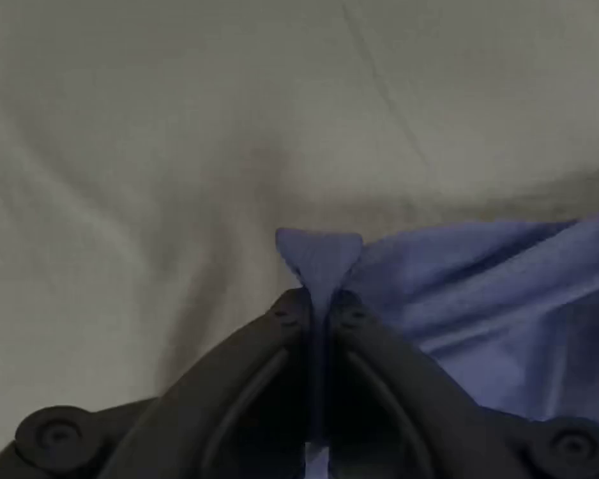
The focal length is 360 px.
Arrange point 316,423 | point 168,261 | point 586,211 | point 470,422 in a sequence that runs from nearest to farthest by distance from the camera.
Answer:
point 470,422 < point 316,423 < point 168,261 < point 586,211

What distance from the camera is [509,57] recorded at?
304 millimetres

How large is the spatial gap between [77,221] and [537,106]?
1.315 ft

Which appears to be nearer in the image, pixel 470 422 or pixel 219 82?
pixel 470 422

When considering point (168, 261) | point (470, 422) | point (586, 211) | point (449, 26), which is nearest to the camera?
point (470, 422)

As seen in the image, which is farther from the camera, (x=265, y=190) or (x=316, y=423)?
(x=265, y=190)

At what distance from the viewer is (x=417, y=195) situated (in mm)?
241

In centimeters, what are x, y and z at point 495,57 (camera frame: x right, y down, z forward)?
(20.4, -17.7, 30.1)

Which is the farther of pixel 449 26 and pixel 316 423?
pixel 449 26

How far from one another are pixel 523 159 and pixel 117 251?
1.023 feet

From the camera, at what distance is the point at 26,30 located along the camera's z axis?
0.26 meters

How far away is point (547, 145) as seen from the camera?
0.877 ft

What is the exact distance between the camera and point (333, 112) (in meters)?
0.26

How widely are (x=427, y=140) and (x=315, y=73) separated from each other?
10.6 cm

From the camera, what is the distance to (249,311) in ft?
0.69

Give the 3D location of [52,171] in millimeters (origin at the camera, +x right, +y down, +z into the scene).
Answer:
(-180, -38, 223)

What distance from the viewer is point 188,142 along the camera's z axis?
0.784 ft

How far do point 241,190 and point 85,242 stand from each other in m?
0.11

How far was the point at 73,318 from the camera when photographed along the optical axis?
0.650 ft

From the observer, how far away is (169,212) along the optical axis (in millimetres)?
224

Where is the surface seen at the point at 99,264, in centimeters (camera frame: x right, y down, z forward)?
(-12.5, 2.2, 20.9)

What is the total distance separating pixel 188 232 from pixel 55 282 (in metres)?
0.10

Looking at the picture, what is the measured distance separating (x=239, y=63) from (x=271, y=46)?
0.03 meters
